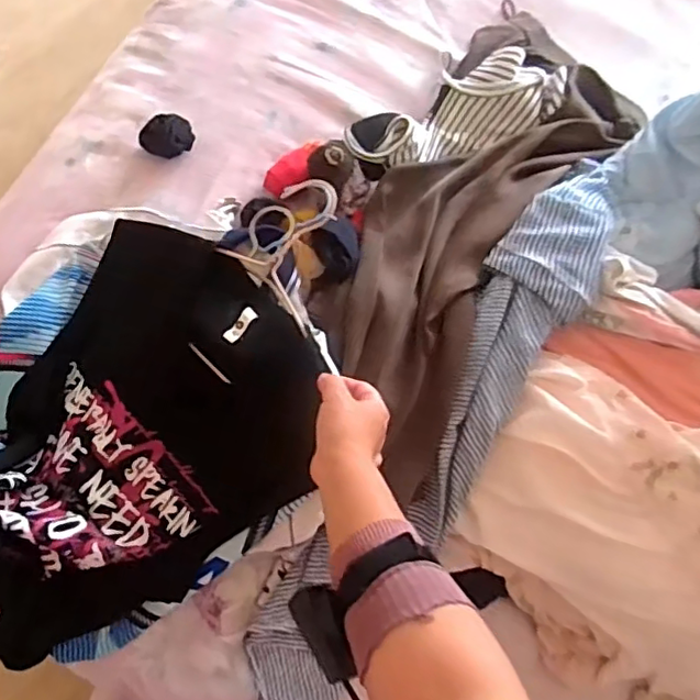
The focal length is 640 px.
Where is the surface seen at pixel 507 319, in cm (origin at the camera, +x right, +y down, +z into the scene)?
(16.0, -3.5, 77.4)

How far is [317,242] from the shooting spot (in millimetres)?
808

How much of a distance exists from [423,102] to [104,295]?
523 millimetres

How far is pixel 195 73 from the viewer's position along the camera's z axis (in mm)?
900

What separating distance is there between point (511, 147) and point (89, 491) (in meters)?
0.680

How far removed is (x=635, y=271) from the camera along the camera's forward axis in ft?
2.610

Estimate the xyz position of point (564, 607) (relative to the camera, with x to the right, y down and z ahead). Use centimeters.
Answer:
(22.5, 29.1, 79.8)

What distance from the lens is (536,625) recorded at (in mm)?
799

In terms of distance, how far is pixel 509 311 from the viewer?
2.539ft

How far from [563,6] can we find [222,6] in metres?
0.497

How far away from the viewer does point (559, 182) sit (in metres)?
0.842

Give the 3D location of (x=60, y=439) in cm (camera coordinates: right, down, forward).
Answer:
(-35.5, 10.8, 71.9)

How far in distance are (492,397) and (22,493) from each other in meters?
0.544

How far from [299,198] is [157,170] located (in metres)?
0.223

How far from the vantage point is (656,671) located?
2.675ft

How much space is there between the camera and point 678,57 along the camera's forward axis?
1.052 meters

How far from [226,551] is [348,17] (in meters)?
0.794

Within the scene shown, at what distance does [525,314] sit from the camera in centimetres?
77.1
